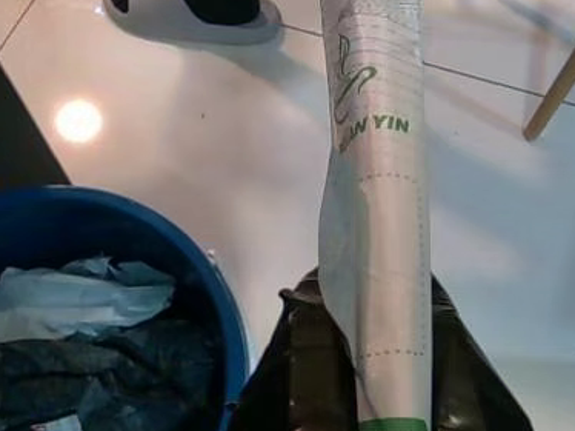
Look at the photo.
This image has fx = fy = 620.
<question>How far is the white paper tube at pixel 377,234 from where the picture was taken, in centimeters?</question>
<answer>Approx. 7 centimeters.</answer>
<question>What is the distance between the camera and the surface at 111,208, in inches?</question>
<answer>Approx. 20 inches.</answer>
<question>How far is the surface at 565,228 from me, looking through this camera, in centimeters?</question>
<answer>Approx. 82 centimeters.</answer>
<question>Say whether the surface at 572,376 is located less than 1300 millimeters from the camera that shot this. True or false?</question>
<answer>True.</answer>
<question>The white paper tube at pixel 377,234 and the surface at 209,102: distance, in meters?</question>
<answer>Approx. 0.84 meters.</answer>
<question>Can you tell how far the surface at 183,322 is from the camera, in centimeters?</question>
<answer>Approx. 57 centimeters.</answer>
